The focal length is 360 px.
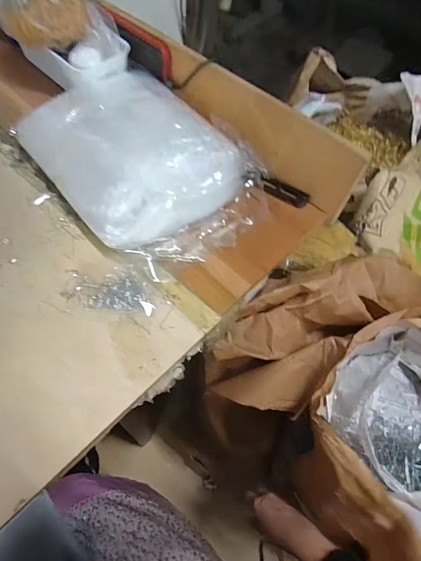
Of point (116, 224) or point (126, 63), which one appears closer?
point (116, 224)

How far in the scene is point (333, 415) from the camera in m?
0.537

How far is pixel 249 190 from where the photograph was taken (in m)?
0.473

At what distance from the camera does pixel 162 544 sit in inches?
16.52

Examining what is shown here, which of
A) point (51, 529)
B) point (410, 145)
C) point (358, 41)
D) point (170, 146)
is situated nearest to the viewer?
point (51, 529)

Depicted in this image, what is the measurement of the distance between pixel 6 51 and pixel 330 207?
573mm

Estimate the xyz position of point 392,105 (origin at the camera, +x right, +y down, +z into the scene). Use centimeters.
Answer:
(38.3, -36.3, 90.4)

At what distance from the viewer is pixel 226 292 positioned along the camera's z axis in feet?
1.347

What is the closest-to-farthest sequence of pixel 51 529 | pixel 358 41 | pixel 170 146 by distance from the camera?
pixel 51 529 → pixel 170 146 → pixel 358 41

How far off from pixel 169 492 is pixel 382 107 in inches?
42.18

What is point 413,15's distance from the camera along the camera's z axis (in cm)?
191.7

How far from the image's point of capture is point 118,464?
0.930 metres

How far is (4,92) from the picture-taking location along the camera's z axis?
1.825 feet

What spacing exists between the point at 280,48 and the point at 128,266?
7.318ft

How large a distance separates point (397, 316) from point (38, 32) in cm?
57.2

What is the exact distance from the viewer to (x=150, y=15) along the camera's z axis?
0.683 metres

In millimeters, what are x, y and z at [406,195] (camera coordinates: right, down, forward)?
(307, -126, 644)

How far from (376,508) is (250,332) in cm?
23.9

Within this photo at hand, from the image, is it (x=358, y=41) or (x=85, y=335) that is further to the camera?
(x=358, y=41)

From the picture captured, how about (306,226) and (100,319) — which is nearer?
(100,319)

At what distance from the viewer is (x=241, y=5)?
209.1 centimetres

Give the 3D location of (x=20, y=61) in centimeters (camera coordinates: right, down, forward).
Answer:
(-30.8, -34.1, 60.2)

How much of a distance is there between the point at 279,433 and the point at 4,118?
693 millimetres
